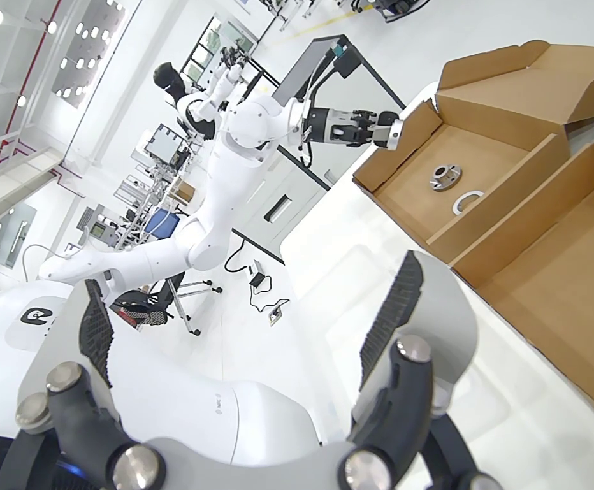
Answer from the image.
- Work out how much farther the surface at <11, 236> lies from the camera than the surface at <413, 67> does. (Unit: m)
= 2.62
- Which object has the greater depth, the surface at <513, 148> or the surface at <438, 30>?
= surface at <438, 30>
- I want the depth gap: how far behind the surface at <557, 2> is the surface at <257, 0> in m?
= 3.20
- Depth estimate for the surface at <45, 198>, please. (Unit: m)
= 5.20
- Estimate how far the surface at <438, 30> lies from the surface at <257, 0> in the physical scene. (Unit: m)
= 3.69
